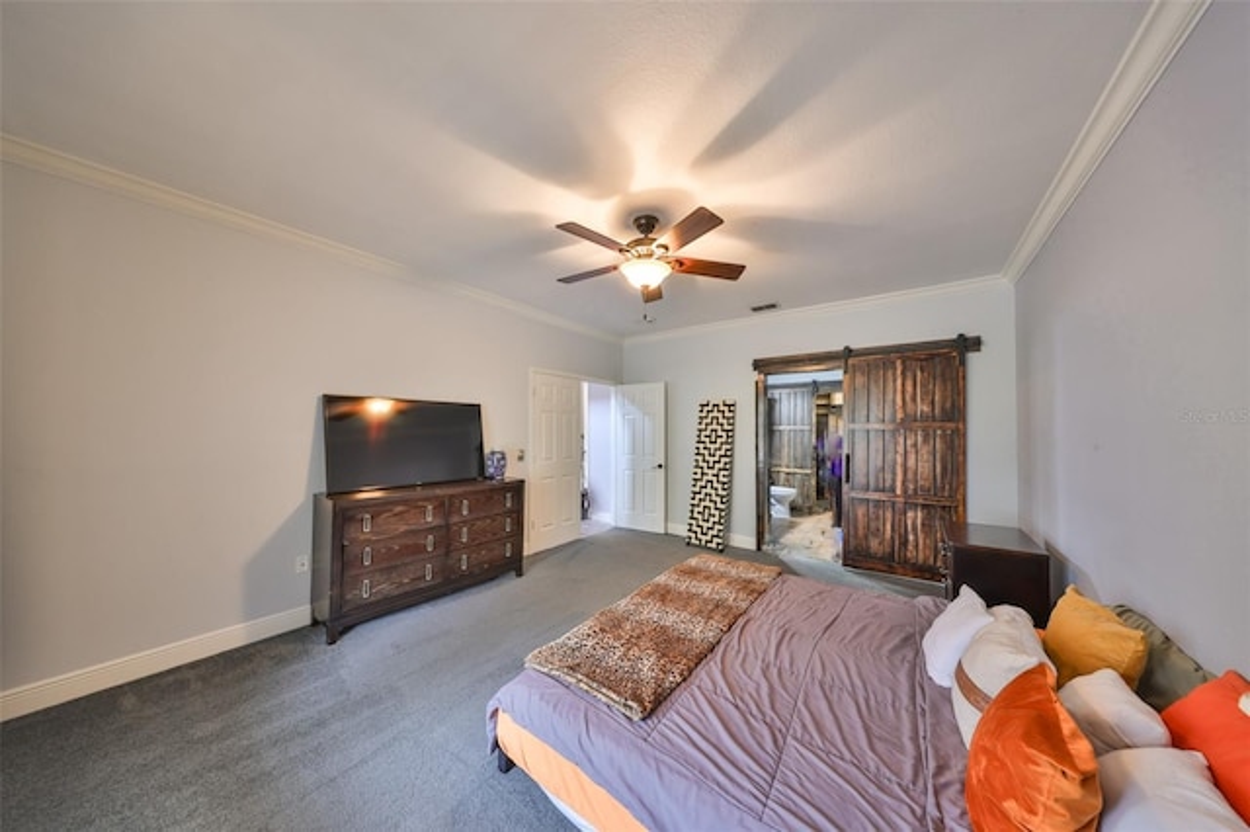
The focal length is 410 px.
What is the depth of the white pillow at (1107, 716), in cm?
98.8
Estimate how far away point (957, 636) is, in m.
1.521
